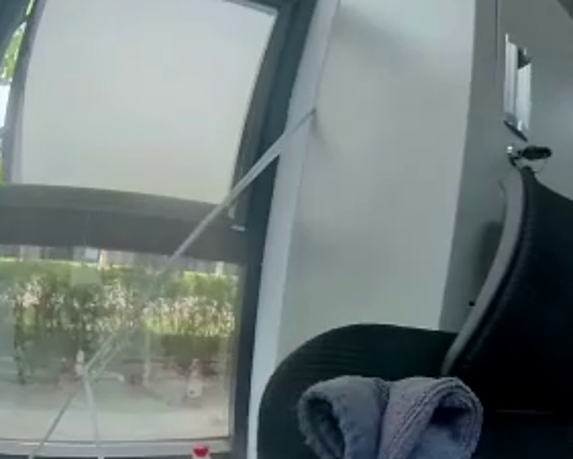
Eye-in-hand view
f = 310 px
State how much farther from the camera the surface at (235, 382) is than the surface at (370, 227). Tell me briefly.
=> With the surface at (370, 227) set to zero depth, the surface at (235, 382) sits at 51.0 centimeters.
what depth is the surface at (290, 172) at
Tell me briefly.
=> The depth of the surface at (290, 172) is 73.5 centimeters.
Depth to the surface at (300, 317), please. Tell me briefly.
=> The camera is separated from the surface at (300, 317) by 48.3 centimeters.
